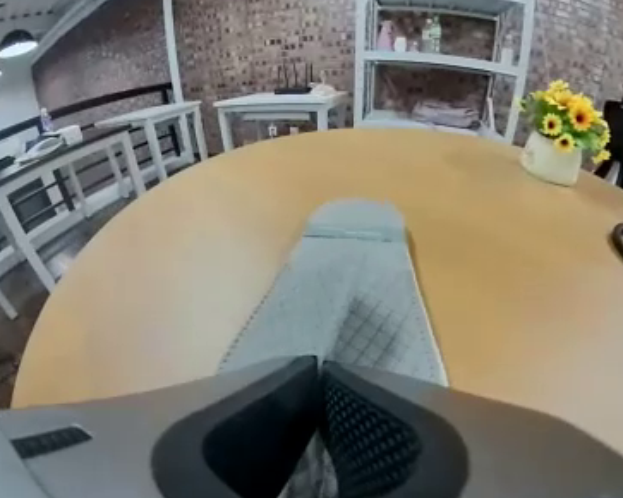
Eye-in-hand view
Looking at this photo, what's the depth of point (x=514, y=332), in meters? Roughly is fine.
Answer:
0.17
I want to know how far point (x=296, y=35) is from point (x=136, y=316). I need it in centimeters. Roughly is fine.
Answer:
270
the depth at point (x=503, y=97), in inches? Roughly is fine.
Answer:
65
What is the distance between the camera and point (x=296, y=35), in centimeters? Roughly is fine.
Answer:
196
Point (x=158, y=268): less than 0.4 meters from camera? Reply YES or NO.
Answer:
YES
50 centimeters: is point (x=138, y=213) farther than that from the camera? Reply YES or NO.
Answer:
NO
